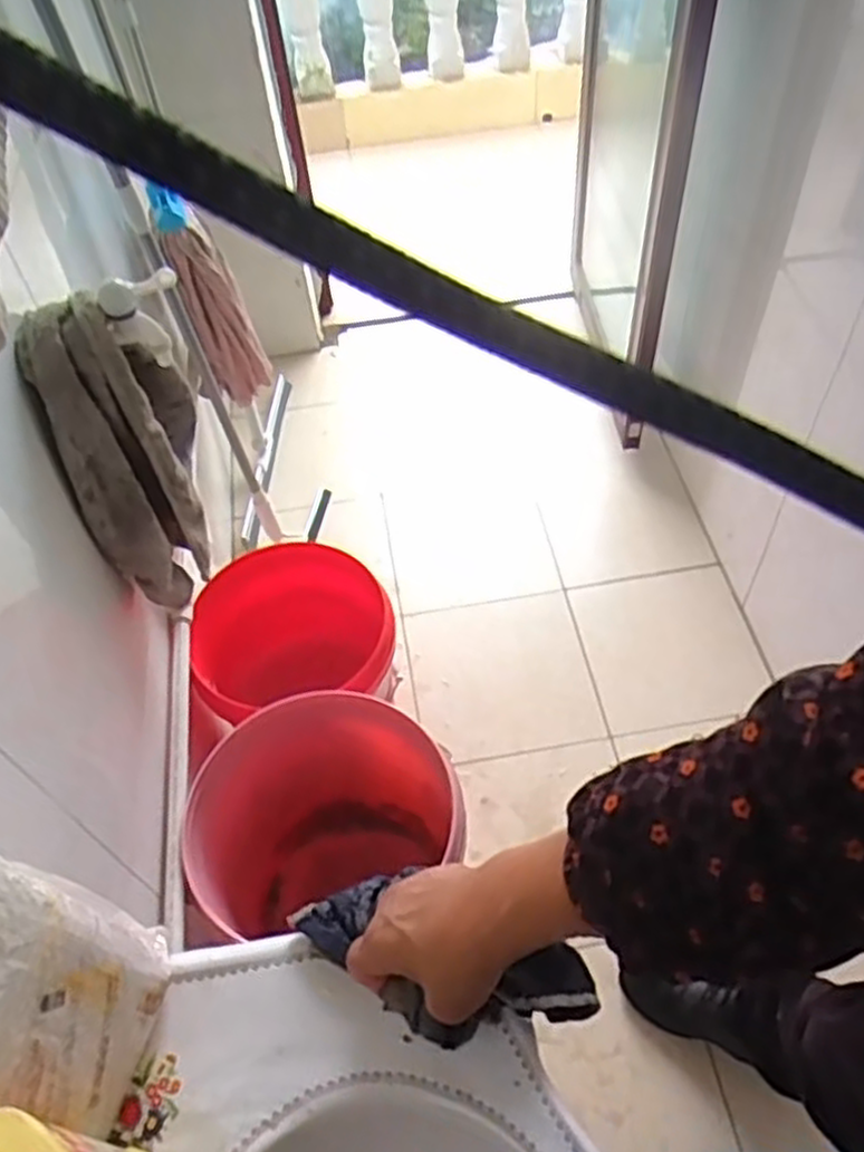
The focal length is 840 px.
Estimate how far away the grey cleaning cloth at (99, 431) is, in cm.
89.5
